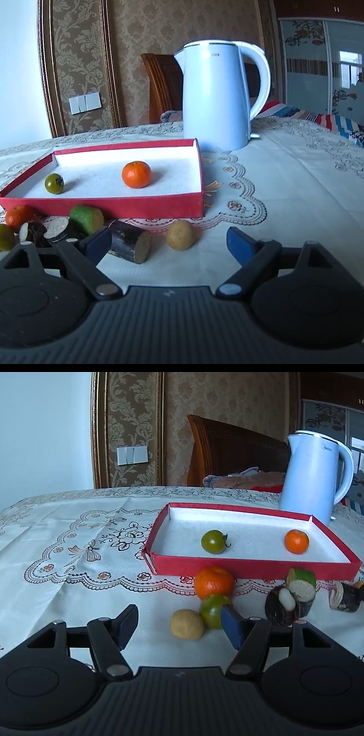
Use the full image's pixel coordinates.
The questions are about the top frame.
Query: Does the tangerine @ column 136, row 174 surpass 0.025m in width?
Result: Yes.
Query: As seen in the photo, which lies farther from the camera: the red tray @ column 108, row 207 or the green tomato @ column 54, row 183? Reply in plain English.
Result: The green tomato sits farther back.
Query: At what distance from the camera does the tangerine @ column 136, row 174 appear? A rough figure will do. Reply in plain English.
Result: Around 0.29m.
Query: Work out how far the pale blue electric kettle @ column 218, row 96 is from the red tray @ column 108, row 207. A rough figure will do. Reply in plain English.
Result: About 0.30m.
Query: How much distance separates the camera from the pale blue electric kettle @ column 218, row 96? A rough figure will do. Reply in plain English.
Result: About 0.39m from the camera.
